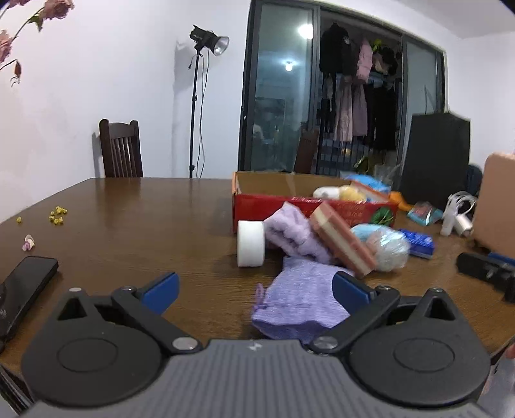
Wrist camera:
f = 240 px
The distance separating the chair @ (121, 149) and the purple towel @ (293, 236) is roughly 100.4 centimetres.
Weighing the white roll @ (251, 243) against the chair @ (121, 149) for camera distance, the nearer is the white roll.
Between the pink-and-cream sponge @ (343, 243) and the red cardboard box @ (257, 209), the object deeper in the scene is the red cardboard box.
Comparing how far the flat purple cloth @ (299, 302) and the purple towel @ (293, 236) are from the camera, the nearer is the flat purple cloth.
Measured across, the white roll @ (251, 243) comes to 3.5 centimetres.
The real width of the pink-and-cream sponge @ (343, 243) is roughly 3.4 centimetres.
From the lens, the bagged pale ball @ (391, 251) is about 28.7 centimetres away.
